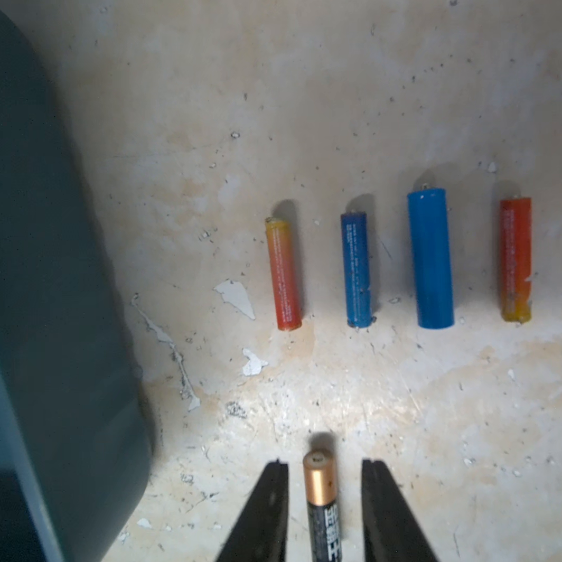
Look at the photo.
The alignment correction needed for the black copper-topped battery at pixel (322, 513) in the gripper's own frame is 0.2 inches right and 2.5 inches down.
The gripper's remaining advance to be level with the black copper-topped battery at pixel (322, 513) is 1.3 inches.
